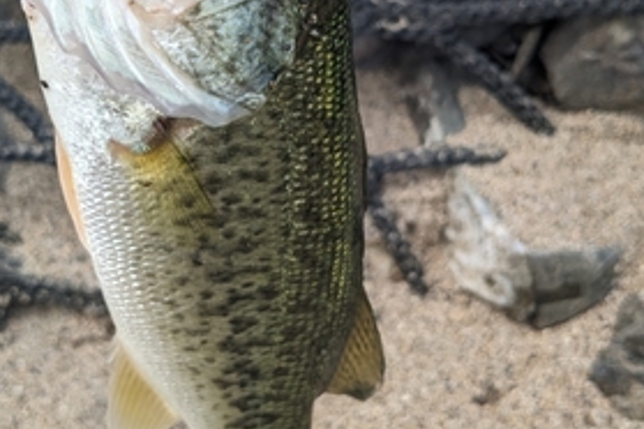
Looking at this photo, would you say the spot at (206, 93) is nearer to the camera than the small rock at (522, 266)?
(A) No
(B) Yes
B
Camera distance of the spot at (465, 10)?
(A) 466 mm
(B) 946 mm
A
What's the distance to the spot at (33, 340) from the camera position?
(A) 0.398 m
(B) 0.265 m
A
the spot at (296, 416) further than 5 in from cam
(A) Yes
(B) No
A
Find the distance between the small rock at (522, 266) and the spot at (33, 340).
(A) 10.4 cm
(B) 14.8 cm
B
